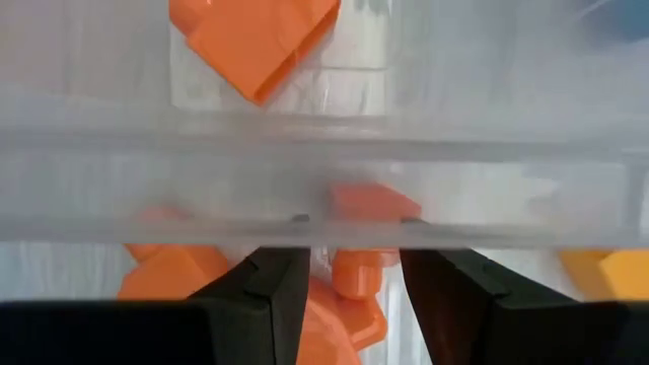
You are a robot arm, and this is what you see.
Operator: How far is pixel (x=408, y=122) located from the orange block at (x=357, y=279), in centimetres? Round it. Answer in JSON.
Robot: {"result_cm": 9}
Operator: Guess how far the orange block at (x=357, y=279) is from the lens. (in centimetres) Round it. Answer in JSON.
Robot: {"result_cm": 16}
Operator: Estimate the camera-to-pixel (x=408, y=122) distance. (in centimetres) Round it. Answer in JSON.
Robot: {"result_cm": 19}
